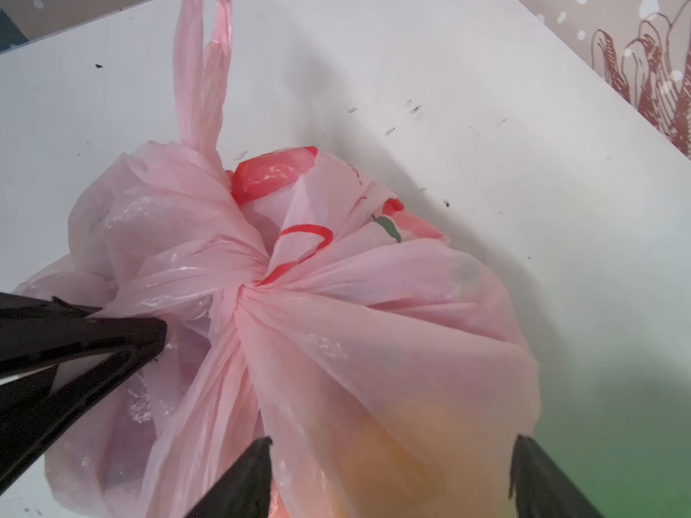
[request] Which of point (x=304, y=263) and point (x=151, y=125) is at the front, depth-wise?
[reply] Point (x=304, y=263).
[request] Which of point (x=665, y=362) and point (x=118, y=229) is at the front, depth-wise?
[reply] Point (x=118, y=229).
[request] Which of point (x=572, y=248) and point (x=30, y=313) is at the front, depth-wise?
[reply] Point (x=30, y=313).
[request] Quick one: depth of point (x=542, y=194), in centimeters?
[reply] Approximately 30.2 centimetres.
[request] Between point (x=542, y=194) and point (x=151, y=125), what's the distance, in centimeters?
[reply] Approximately 34.7 centimetres.
